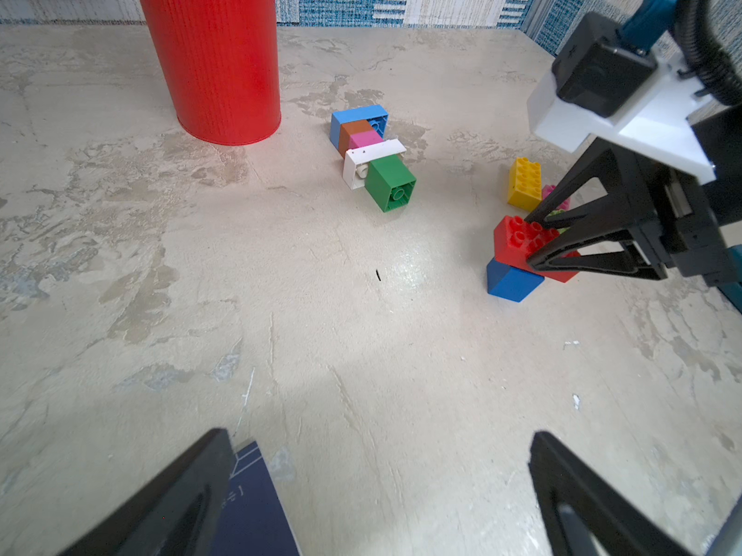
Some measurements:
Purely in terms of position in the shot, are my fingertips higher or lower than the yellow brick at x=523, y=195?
lower
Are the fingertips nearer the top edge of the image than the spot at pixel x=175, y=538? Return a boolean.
true
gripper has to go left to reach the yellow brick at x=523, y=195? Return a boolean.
false
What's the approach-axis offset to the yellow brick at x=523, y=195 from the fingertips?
28.8 cm
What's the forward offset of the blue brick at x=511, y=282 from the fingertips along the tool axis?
17.5 cm
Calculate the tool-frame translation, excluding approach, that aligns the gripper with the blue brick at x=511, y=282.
right: 10.8 cm, then down: 4.3 cm
